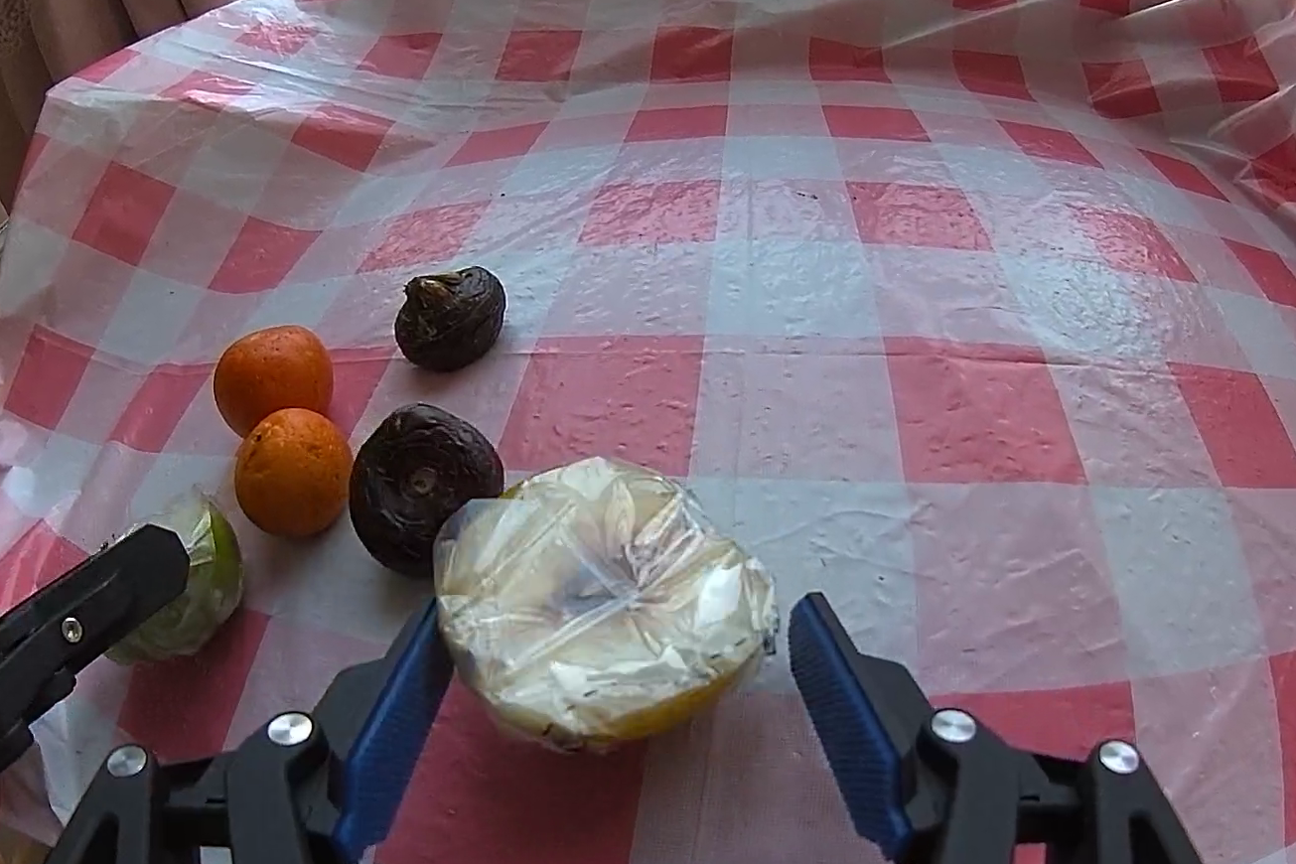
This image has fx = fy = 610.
| depth of the yellow half-fruit seen at (x=603, y=606) | 105 mm. |
| the yellow half-fruit seen at (x=603, y=606)_width | 56 mm. |
